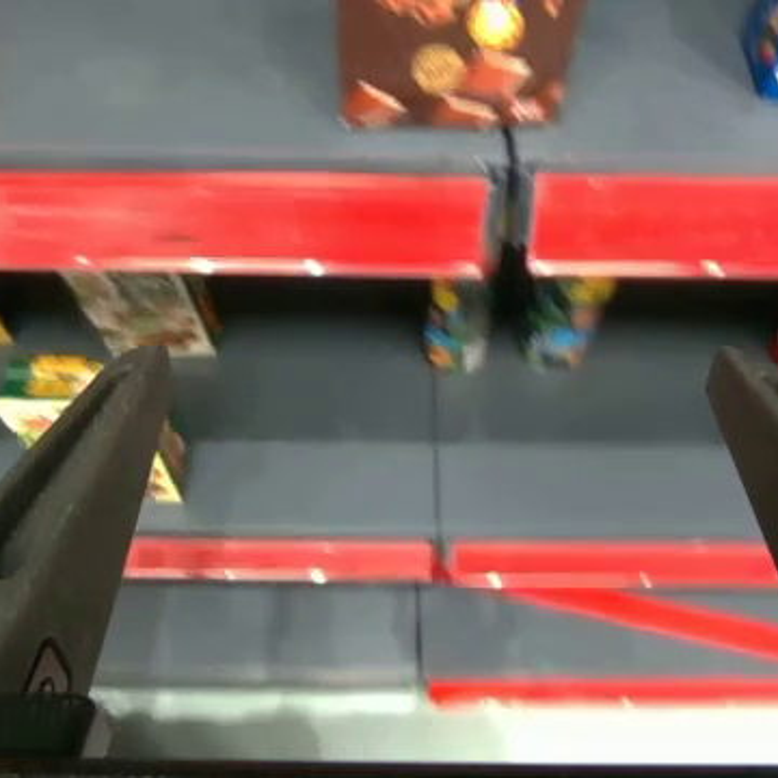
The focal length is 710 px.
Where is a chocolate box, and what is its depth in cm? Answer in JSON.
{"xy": [452, 63], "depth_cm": 27.4}
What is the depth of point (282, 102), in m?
0.303
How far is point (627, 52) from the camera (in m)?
0.322
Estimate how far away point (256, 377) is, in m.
0.678
